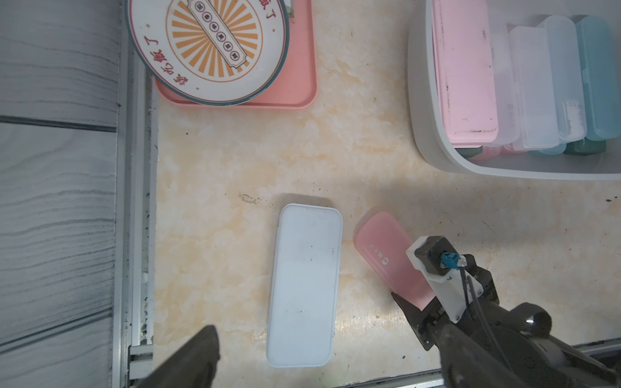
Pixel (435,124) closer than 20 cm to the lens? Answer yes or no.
No
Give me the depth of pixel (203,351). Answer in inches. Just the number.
3.2
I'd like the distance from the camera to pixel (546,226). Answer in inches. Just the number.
15.9
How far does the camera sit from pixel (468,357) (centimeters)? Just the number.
7.0
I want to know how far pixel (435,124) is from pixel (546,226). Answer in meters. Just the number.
0.337
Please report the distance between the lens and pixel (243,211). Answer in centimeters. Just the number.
32.9
